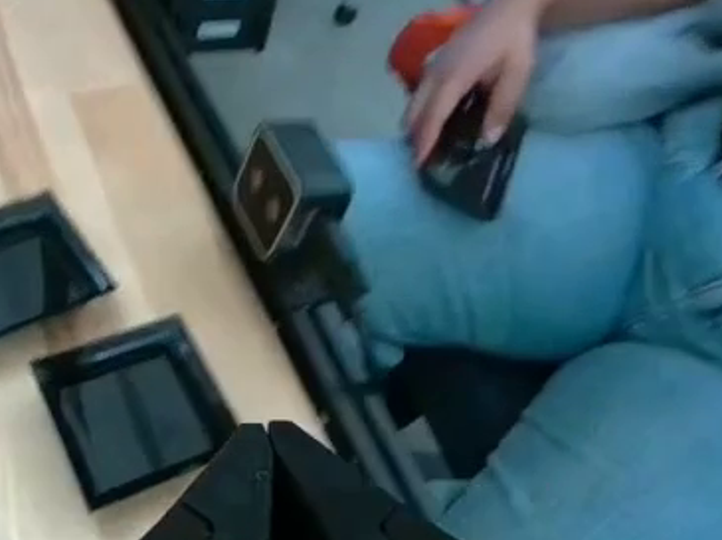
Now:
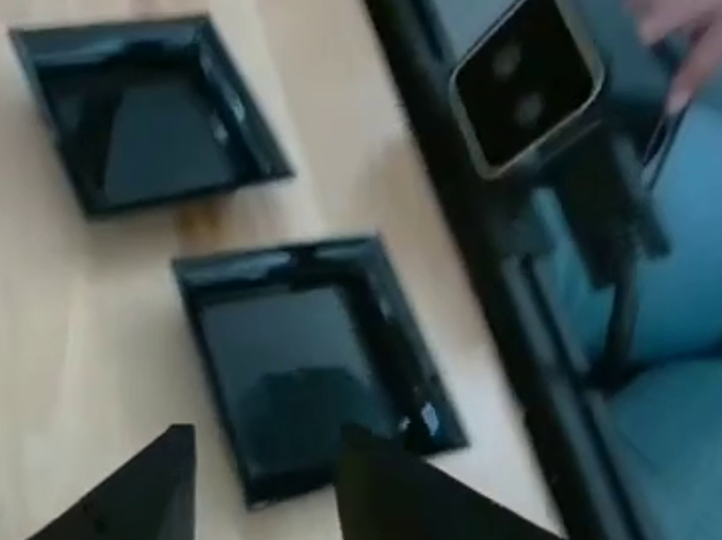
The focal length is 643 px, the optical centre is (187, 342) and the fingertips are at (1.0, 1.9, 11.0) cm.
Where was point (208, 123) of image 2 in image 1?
[59, 263]
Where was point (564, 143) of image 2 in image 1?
[301, 228]
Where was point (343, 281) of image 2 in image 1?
[164, 351]
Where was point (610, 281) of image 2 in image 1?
[349, 317]
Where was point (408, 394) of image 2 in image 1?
[212, 422]
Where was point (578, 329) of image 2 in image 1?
[351, 352]
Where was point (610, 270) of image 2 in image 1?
[346, 309]
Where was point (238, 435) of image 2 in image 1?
[89, 467]
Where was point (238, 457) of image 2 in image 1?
[84, 483]
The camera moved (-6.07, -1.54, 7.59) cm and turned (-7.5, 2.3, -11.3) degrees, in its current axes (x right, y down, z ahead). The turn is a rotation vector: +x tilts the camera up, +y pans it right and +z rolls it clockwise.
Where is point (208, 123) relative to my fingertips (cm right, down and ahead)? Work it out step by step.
In image 1: (59, 263)
Lens distortion: small
Without the rotation = (59, 263) rotated by (7.5, -2.3, 11.3) degrees = (55, 148)
Parallax in x = 55 - 208 = -153 px
Pixels from centre = 55 - 187 = -132 px
Depth = (focal length * move right - pixels from centre * move ahead) / parallax = (643 * (-6.07) - (-132) * 7.59) / (-153) = (-3903.01 - (-1001.88)) / (-153) = -2901.13 / (-153) = 19.0 cm
Right of the camera = (x - centre x) * depth / focal length = (208 - 187) * 19.0 / 643 = 0.6 cm
Down from the camera = (y - centre y) * depth / focal length = (123 - 342) * 19.0 / 643 = -6.5 cm
Offset = (right, down, depth) - fingertips = (0.6, -6.5, 19.0) - (1.0, 1.9, 11.0) = (-0.4, -8.4, 8.0) cm
Is that point where the fingertips would close? no
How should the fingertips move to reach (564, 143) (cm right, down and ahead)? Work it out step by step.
In image 1: (301, 228)
Lens distortion: small
Without the rotation = (301, 228) rotated by (7.5, -2.3, 11.3) degrees = (307, 163)
Parallax in x = 307 - 564 = -257 px
Pixels from centre = 307 - 187 = 120 px
Depth = (focal length * move right - pixels from centre * move ahead) / parallax = (643 * (-6.07) - 120 * 7.59) / (-257) = (-3903.01 - 910.8) / (-257) = -4813.81 / (-257) = 18.7 cm
Right of the camera ≈ 11.1 cm
Down from the camera ≈ -5.9 cm
Offset = (right, down, depth) - fingertips = (11.1, -5.9, 18.7) - (1.0, 1.9, 11.0) = (10.1, -7.8, 7.7) cm
Is that point where the fingertips would close? no
